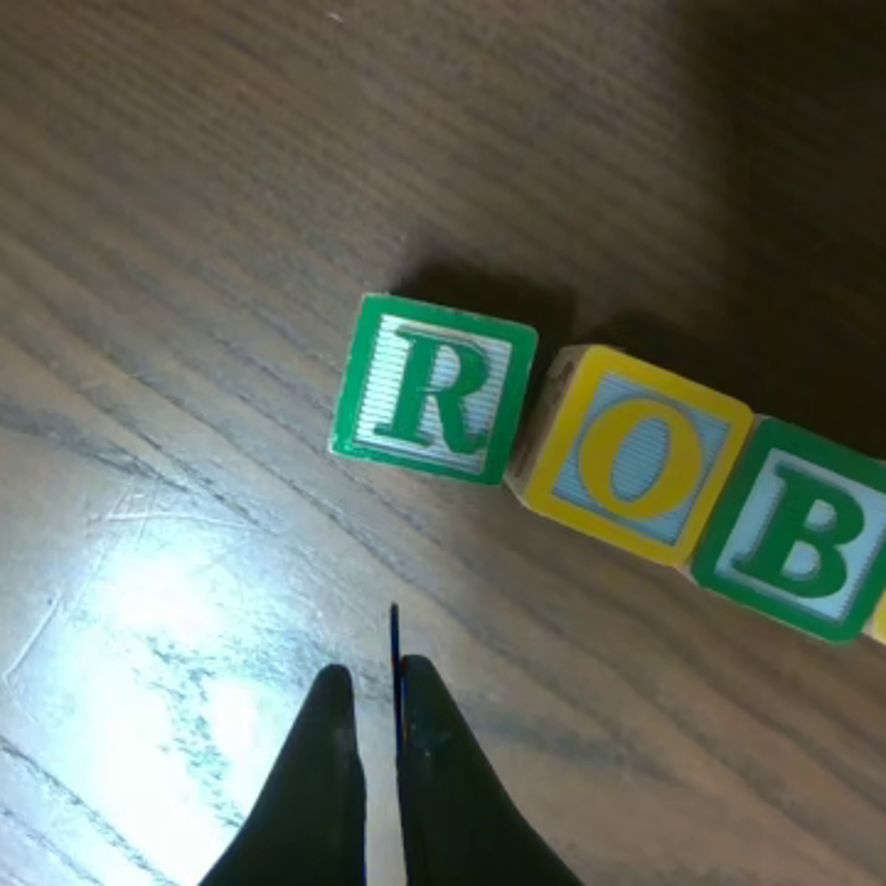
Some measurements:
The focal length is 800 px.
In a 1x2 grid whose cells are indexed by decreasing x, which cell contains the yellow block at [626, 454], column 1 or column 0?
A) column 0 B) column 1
A
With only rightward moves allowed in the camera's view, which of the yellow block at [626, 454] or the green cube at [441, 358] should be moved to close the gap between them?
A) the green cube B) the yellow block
A
